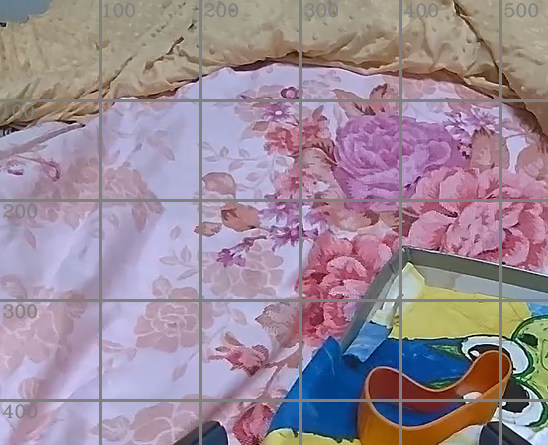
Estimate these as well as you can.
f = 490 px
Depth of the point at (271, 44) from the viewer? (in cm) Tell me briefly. I'd estimate 53.6 cm.
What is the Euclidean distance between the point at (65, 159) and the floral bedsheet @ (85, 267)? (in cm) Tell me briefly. roughly 13.3 cm
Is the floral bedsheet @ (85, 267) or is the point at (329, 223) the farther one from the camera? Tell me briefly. I'd go with the point at (329, 223).
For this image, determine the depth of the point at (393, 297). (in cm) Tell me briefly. Looks like 36.2 cm.
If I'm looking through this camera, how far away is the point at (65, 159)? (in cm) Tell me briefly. Somewhere near 40.1 cm.
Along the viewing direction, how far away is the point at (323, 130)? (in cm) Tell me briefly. Looks like 47.0 cm.
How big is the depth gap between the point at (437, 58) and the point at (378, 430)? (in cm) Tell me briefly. The gap is 27.5 cm.
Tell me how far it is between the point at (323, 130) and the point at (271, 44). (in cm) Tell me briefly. Estimated: 14.2 cm.
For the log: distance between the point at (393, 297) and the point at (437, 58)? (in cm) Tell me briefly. I get 29.6 cm.
